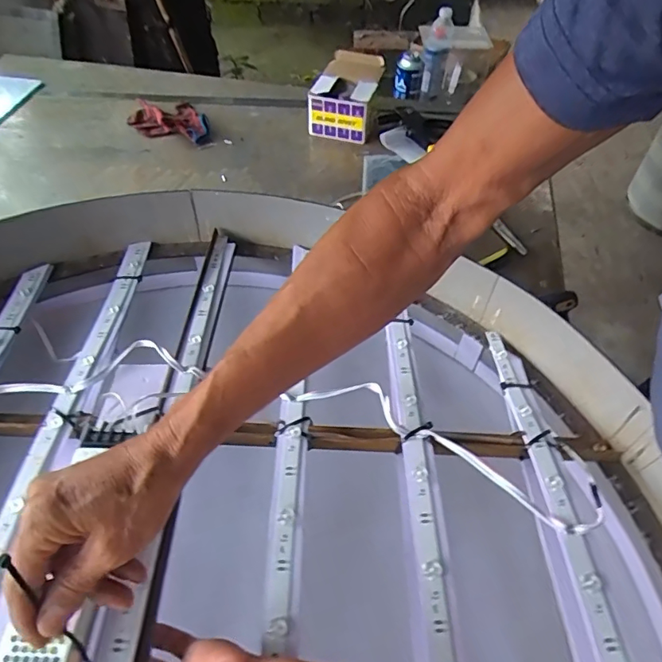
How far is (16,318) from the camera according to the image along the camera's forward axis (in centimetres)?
55.6

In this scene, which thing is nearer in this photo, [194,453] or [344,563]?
[194,453]

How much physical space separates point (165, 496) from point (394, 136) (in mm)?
820

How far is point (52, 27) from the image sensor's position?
1.689 meters

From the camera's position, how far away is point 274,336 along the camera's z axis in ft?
1.085

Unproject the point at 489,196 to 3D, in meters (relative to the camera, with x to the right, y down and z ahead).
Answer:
(0.102, -0.087, 0.322)

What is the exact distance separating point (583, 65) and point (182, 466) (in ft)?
1.022

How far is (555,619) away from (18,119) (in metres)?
1.201

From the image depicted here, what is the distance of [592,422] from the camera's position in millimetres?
492

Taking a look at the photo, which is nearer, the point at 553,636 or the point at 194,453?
the point at 194,453

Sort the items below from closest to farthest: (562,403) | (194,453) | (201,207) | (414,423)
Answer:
1. (194,453)
2. (414,423)
3. (562,403)
4. (201,207)

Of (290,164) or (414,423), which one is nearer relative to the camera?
(414,423)

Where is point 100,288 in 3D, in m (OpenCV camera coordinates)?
(-0.312, -0.058, 0.676)

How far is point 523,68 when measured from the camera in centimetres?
26.5

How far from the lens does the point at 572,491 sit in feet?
1.354

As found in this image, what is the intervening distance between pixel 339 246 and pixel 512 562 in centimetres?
40.0

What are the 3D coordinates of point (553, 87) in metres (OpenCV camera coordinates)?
(0.114, -0.125, 0.256)

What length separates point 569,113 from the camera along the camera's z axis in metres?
0.260

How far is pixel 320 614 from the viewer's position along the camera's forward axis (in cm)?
51.2

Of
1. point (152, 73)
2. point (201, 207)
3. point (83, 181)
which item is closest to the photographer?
point (201, 207)

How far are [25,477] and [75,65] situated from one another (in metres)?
1.012

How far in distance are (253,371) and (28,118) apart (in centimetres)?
96.8

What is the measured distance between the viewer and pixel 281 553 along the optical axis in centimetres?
37.7
